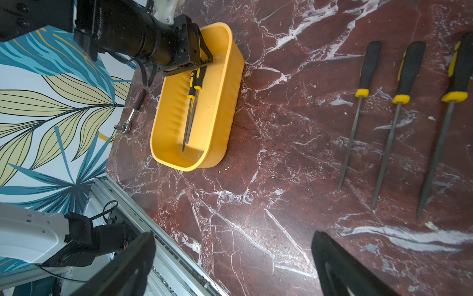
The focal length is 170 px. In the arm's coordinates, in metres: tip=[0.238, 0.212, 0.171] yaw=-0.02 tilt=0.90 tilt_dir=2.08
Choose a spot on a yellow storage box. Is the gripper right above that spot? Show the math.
Yellow storage box: at (166, 140)
Where the gripper would land: (296, 215)
Offset right in the image ≈ -0.253 m
Offset up in the image ≈ 0.131 m
Image right, in the arm's axes = (cos(yaw), sin(yaw)) = (cos(-0.02), sin(-0.02)) = (1.000, -0.020)
Image up, in the arm's axes = (-sin(yaw), cos(yaw)) = (0.020, 1.000)
Move = offset right * image right + offset up * image up = -0.253 * (1.000, -0.020) + 0.131 * (0.020, 1.000) = (-0.250, 0.136) m
Target = tip + move = (0.238, 0.212) + (-0.250, 0.136) = (-0.012, 0.348) m
Distance to move = sqrt((-0.250)^2 + 0.136^2) = 0.285 m
Lined up (within 0.02 m)? 0.285 >= 0.02, so no
